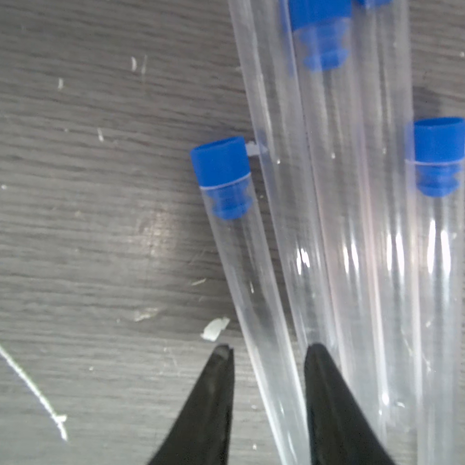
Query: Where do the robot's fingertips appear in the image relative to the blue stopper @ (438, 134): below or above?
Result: Below.
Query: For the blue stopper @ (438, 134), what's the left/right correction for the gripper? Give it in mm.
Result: 49 millimeters to the right.
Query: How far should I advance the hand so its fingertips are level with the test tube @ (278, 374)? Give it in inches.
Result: About 0.4 inches.
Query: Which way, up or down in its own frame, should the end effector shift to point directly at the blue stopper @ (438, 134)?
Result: Up.
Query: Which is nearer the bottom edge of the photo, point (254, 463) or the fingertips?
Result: Point (254, 463).
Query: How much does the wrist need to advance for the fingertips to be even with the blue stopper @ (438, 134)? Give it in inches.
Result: About 0.8 inches.
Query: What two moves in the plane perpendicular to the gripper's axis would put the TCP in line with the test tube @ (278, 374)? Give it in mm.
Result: 7 millimeters to the right and 21 millimeters down.
